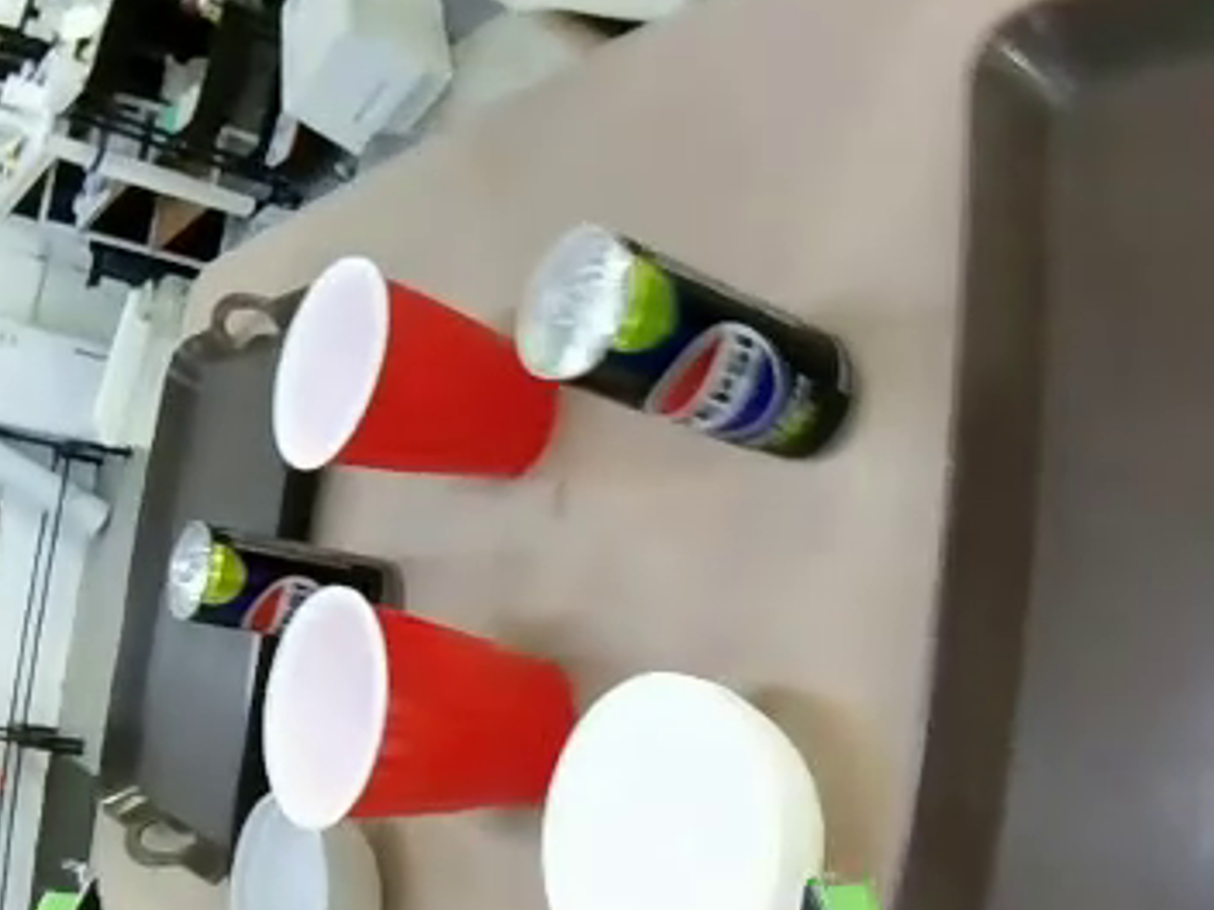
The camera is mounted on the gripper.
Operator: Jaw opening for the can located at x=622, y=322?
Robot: approximately 0.05m
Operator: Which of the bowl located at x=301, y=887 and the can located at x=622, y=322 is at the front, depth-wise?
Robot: the can
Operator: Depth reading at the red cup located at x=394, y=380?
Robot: approximately 0.52m
